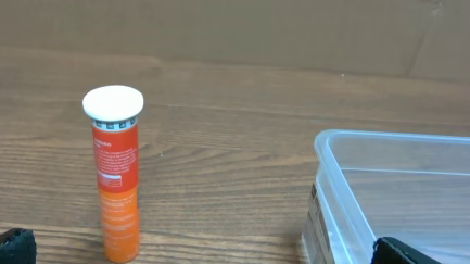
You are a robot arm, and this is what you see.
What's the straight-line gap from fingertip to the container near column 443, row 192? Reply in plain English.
The distance from the fingertips to the container near column 443, row 192 is 28.6 cm.
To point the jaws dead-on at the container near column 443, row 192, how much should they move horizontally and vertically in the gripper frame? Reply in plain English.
Aligning the claw with the container near column 443, row 192 in the end effector's frame takes 20.3 cm to the right and 10.9 cm down.
